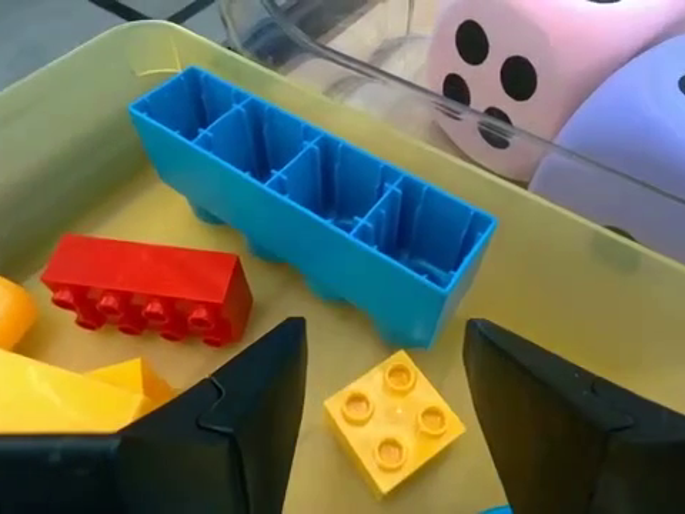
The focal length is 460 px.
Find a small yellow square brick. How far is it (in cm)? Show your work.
Pixel: (397, 414)
Opposite edges: (357, 378), (425, 463)
Size in pixels = sqrt((425 - 357)**2 + (463 - 378)**2) = 109 px
Physical size ~ 3.1 cm
Depth = focal length * physical size / size in pixels = 460 * 3.1 / 109 = 13.1 cm
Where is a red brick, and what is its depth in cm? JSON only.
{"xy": [146, 286], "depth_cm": 14.9}
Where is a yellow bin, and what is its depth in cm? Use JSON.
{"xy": [32, 157], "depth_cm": 16.5}
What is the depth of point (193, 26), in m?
1.73
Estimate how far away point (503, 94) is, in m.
0.18
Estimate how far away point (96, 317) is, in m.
0.16
